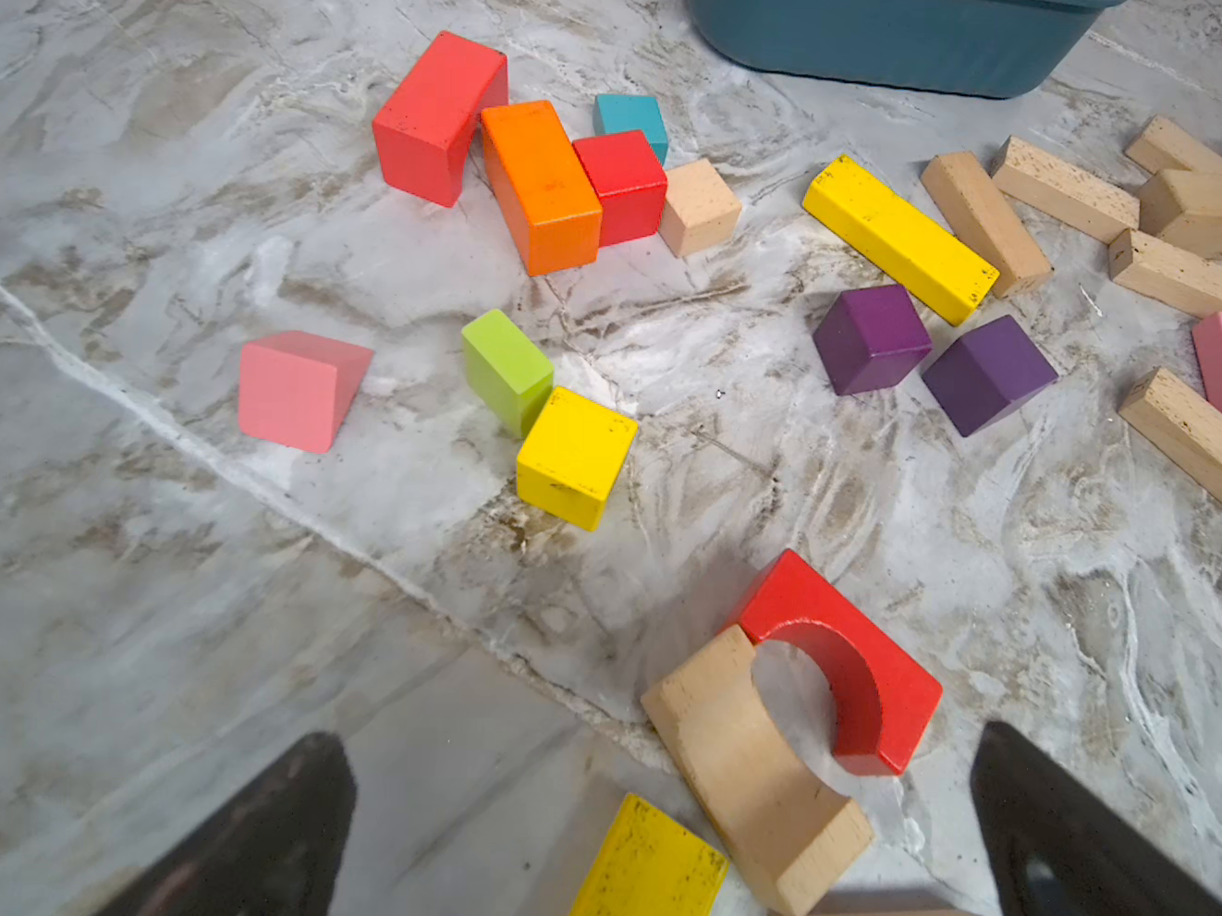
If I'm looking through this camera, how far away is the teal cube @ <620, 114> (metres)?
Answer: 0.280 m
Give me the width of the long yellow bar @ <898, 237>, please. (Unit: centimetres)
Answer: 3.1 cm
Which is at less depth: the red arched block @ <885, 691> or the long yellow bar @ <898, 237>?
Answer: the red arched block
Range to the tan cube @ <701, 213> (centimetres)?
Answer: 25.5 cm
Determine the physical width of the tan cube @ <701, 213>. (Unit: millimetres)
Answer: 33 mm
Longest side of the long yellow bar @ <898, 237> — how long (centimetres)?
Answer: 8.9 cm
